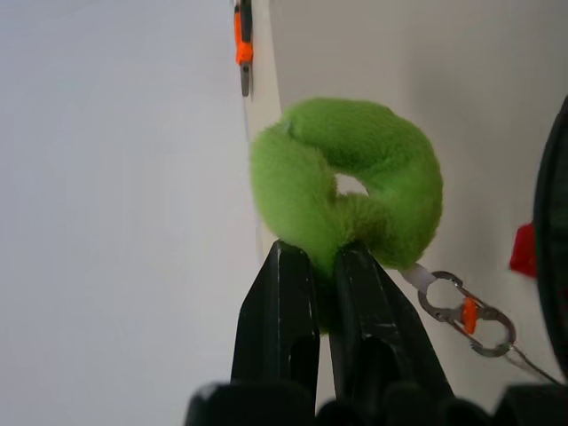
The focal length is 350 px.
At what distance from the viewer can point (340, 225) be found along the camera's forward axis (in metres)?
0.08

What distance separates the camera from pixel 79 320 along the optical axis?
55.7cm

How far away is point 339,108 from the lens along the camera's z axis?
0.312 ft

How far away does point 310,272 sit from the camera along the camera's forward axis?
0.07 m

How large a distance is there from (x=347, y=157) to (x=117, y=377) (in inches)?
24.34

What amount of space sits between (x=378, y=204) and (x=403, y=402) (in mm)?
50

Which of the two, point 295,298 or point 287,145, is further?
point 287,145

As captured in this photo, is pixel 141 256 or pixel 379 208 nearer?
pixel 379 208

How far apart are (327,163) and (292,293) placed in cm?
3.9

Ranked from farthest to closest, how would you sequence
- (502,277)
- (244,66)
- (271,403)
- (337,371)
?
(244,66) > (502,277) > (337,371) > (271,403)

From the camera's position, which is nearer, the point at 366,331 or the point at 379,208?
the point at 366,331

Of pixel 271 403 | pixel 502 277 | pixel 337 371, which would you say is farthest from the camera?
pixel 502 277

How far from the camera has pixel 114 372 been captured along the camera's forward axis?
565 mm

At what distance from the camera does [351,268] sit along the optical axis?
73mm

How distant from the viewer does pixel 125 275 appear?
0.57m

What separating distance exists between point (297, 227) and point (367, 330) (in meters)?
0.03

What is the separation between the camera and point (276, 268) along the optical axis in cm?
7.3

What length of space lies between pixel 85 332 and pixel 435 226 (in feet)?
2.01

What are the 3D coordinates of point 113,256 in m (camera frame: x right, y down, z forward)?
(-0.279, 0.067, 0.570)

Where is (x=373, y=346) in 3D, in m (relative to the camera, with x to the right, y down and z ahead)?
(0.016, 0.023, 0.061)

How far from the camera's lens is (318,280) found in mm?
78

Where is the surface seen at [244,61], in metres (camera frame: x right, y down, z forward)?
(-0.057, -0.225, 0.509)

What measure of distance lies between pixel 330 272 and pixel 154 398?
0.62m
